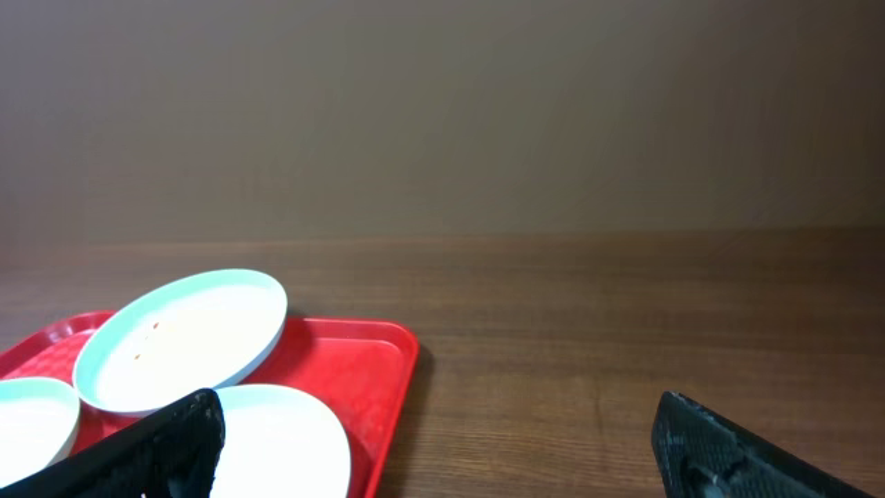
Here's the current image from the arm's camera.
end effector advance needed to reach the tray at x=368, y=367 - 0.24 m
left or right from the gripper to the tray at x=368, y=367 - left
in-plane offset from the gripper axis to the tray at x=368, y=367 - 0.06 m to the left, then 0.18 m down
